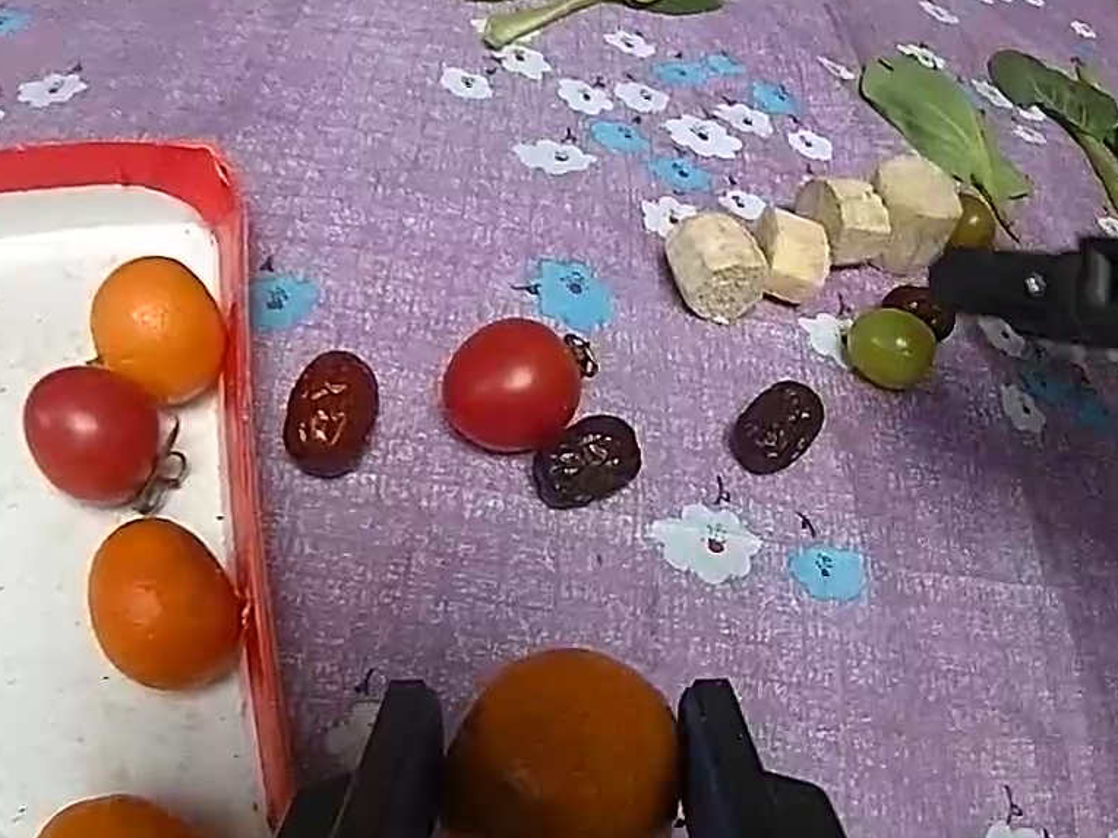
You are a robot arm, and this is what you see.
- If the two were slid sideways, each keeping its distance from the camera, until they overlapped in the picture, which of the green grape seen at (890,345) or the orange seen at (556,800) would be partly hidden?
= the green grape
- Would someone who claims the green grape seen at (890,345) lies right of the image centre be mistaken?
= no
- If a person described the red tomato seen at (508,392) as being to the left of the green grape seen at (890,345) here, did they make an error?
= no
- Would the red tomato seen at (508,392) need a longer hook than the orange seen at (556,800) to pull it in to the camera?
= yes
